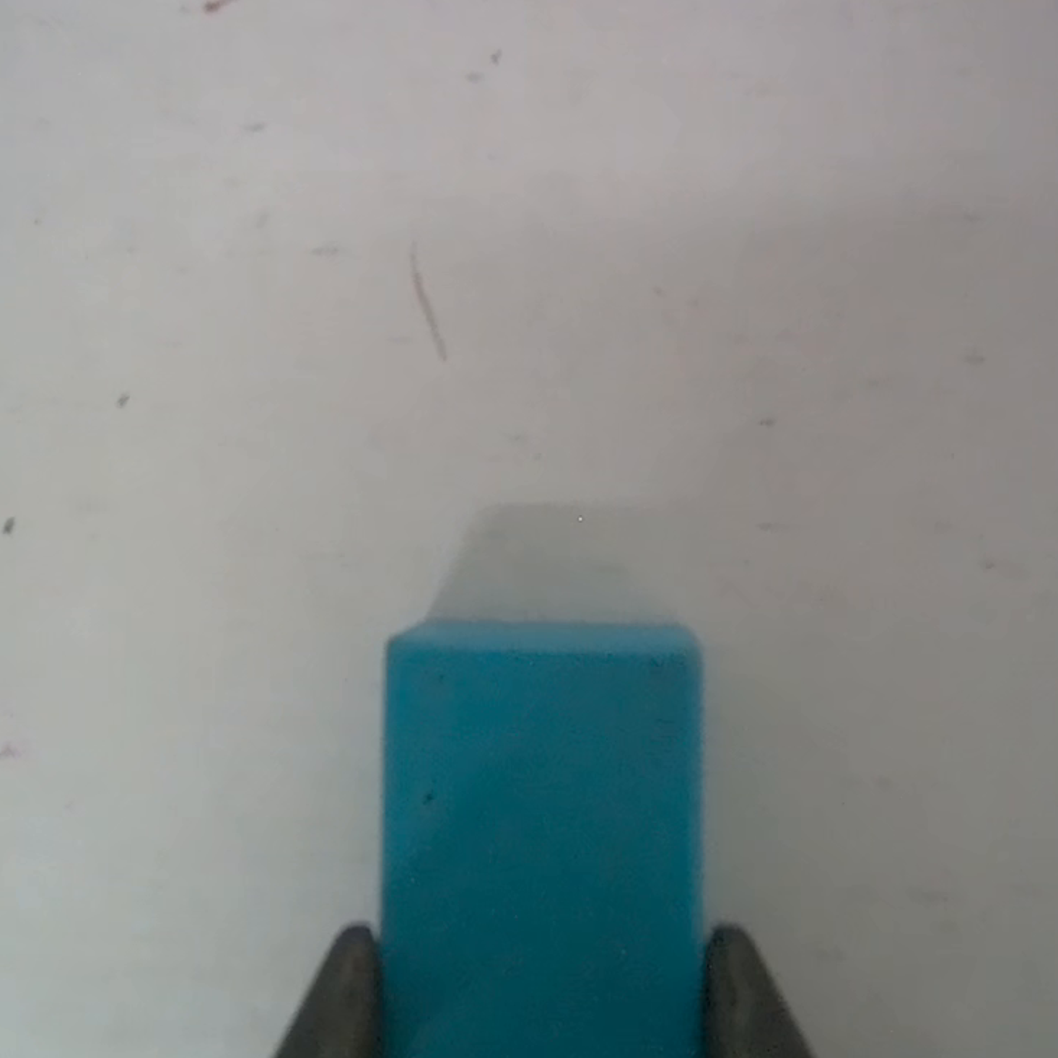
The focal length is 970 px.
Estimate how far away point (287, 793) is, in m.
0.101
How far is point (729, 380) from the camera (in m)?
0.100
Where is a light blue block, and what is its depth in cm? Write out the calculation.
Location: (539, 787)
Edge pixels: (382, 961), (700, 964)
Size in the image = √((700 - 382)² + (964 - 961)²) = 318 px
True size ≈ 2.7 cm
Distance from the camera = focal length · true size / size in the image = 970 · 2.7 / 318 = 8.2 cm
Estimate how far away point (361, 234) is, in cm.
10.4
